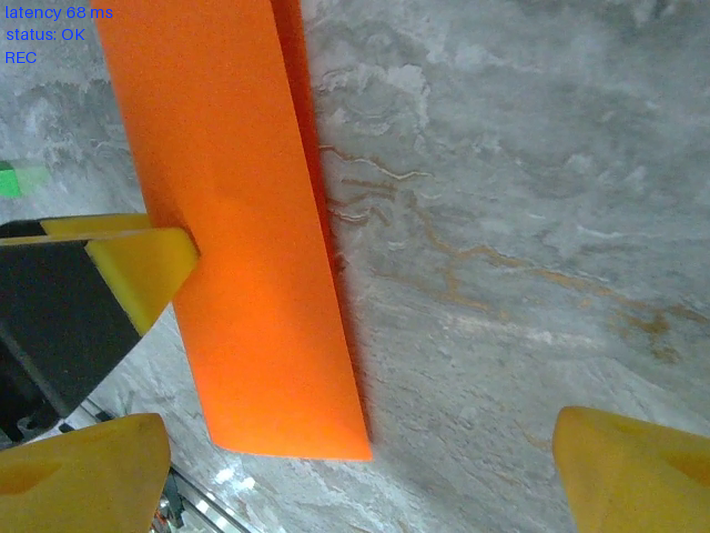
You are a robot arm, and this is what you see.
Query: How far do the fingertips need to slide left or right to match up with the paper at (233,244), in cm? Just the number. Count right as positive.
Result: -4.8
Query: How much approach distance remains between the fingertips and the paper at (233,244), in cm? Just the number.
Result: 8.6
